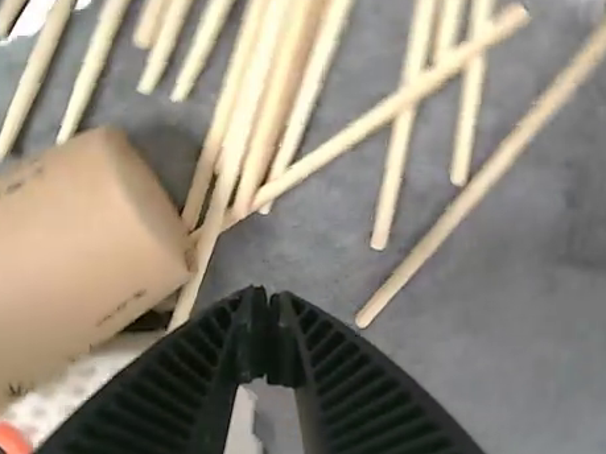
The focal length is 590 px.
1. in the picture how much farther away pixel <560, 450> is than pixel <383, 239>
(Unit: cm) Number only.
3.7
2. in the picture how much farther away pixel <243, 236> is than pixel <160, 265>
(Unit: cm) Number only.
5.4
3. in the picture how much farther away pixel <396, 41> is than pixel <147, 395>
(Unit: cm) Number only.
9.7
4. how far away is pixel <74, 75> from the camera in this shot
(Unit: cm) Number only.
19.6
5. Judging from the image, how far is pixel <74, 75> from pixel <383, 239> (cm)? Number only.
12.0
